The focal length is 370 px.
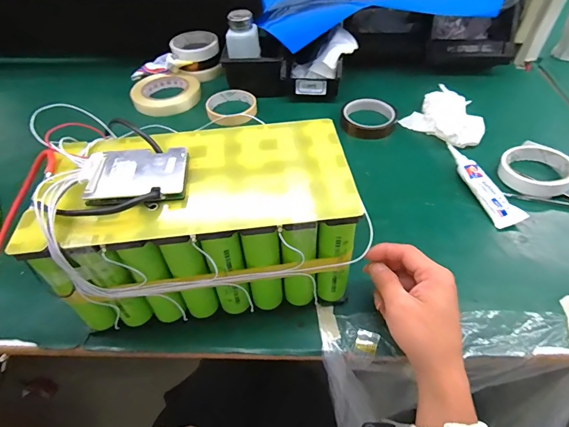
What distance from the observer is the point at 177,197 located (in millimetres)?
315

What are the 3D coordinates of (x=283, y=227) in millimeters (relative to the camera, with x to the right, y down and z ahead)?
(-1, 11, 300)

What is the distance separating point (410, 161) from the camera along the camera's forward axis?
1.832 feet

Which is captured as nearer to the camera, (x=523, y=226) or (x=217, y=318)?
(x=217, y=318)

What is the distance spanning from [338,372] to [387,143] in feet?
1.215

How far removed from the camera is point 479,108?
24.43 inches

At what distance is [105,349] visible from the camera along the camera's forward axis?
1.254 feet

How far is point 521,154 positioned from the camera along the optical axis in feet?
1.720

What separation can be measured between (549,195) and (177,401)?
0.606 m

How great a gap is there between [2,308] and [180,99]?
0.422 meters

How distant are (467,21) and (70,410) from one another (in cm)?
132.5

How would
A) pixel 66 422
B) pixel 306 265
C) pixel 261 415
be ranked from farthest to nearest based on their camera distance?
pixel 66 422 → pixel 261 415 → pixel 306 265

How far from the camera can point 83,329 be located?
384mm

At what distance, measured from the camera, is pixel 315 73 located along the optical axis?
0.669m

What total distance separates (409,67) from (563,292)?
1.753ft

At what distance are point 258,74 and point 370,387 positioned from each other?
604 millimetres

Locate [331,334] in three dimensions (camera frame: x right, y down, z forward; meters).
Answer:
(0.048, 0.123, 0.377)

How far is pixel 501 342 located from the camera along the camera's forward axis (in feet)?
1.172

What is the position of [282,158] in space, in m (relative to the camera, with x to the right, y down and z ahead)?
(-0.002, -0.052, 0.350)

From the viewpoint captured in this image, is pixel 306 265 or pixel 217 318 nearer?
pixel 306 265

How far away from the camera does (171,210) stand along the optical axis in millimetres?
307

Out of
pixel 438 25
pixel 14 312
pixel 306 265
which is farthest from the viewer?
pixel 438 25

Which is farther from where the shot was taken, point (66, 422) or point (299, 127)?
point (66, 422)
